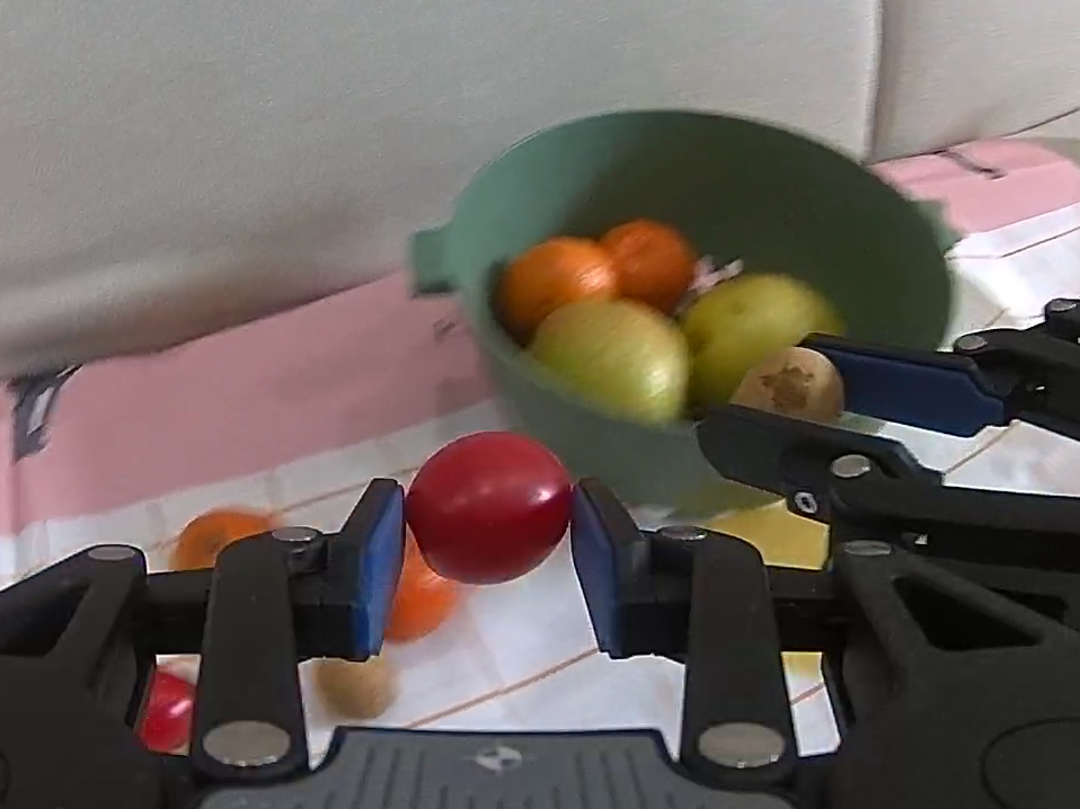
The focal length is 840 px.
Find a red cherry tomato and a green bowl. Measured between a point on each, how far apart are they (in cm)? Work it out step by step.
Red cherry tomato: at (489, 505), depth ≈ 14.1 cm
Green bowl: at (764, 195), depth ≈ 38.7 cm
Offset across the image ≈ 15.3 cm
Depth offset = 38.7 - 14.1 = 24.6 cm
Distance = √(offset across the image² + depth offset²) = √(15.3² + 24.6²) = 29.0 cm
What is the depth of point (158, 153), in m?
0.373
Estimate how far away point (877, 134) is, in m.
0.554
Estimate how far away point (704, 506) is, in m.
0.289
